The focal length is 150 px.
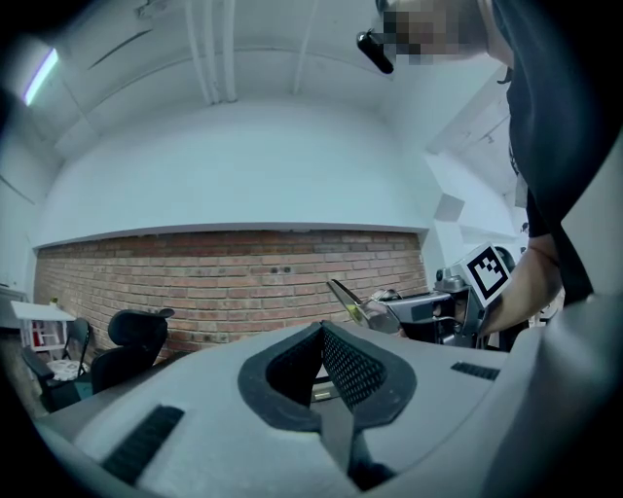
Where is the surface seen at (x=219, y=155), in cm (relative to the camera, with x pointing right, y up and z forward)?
(-59.7, 59.2, 73.5)

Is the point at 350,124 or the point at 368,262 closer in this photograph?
the point at 368,262

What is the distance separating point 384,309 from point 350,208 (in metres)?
0.729

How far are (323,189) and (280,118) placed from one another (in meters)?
0.801

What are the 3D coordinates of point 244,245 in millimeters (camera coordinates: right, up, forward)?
(-386, 20, 768)

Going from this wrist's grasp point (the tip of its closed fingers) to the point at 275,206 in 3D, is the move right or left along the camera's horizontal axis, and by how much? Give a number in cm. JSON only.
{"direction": "left", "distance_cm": 20.6}

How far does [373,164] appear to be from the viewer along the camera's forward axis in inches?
39.48

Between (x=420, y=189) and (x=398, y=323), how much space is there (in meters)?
1.251

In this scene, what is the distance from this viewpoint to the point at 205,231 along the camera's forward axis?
0.732 m

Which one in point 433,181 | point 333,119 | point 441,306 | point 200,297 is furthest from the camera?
point 333,119

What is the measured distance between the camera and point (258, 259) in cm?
76.7

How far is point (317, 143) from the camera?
93.1 centimetres

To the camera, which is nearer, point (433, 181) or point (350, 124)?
point (433, 181)

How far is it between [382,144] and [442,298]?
1.518 metres

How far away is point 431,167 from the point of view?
0.870 meters

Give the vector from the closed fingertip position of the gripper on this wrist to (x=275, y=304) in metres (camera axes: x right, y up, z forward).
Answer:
(-0.209, -0.237, 0.614)

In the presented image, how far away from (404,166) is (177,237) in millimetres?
1805

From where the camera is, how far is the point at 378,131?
1209mm

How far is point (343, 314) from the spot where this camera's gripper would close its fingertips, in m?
0.763

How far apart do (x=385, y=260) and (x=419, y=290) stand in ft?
1.237

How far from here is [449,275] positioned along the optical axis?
0.176 m

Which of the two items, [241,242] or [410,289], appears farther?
[410,289]

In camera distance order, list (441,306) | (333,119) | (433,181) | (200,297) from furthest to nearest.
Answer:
(333,119), (433,181), (200,297), (441,306)

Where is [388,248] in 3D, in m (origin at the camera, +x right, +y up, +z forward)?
(0.528, 0.005, 0.982)

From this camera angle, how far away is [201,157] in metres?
0.704

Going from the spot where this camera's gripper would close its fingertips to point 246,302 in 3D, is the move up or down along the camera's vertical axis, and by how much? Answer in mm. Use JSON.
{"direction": "down", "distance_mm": 219}

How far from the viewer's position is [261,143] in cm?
82.5
